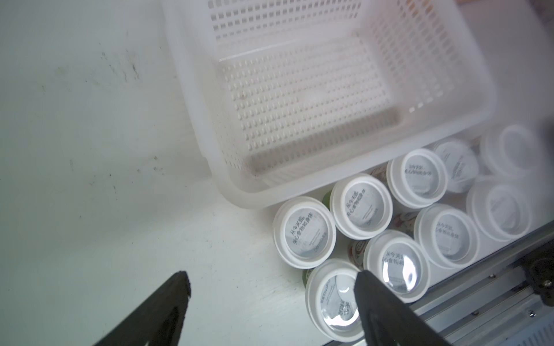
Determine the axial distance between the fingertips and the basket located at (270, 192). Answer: approximately 9.5cm
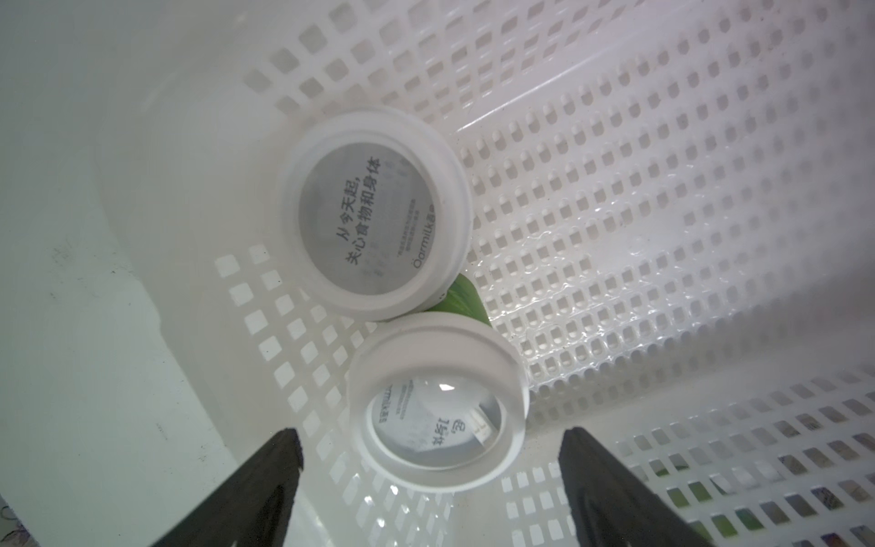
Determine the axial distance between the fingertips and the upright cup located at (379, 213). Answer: approximately 3.7cm
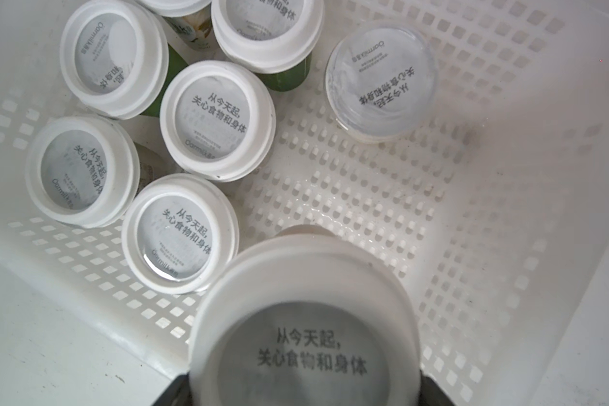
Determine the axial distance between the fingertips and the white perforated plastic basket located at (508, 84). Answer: approximately 17.3cm
